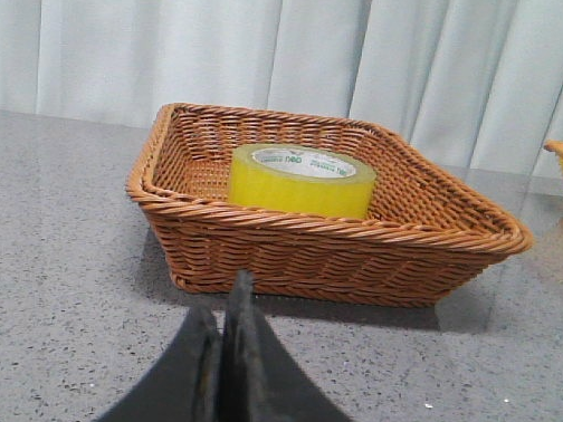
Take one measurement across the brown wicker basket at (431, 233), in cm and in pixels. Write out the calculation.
True span ≈ 23.7 cm
Edges: (129, 193), (517, 220)
Apparent span = √((517 - 129)² + (220 - 193)²) = 389 px
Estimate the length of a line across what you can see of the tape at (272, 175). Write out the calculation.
True span ≈ 10.5 cm
Edges: (230, 171), (372, 187)
Apparent span = √((372 - 230)² + (187 - 171)²) = 143 px
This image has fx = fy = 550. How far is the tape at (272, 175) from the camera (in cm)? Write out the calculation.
Depth = focal length · true span / apparent span = 550 · 10.5 / 143 = 40.4 cm
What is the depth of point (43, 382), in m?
0.248
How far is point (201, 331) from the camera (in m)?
0.106
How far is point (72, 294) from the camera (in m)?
0.323
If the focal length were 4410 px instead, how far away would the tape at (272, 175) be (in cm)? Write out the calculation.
Depth = focal length · true span / apparent span = 4410 · 10.5 / 143 = 323.8 cm
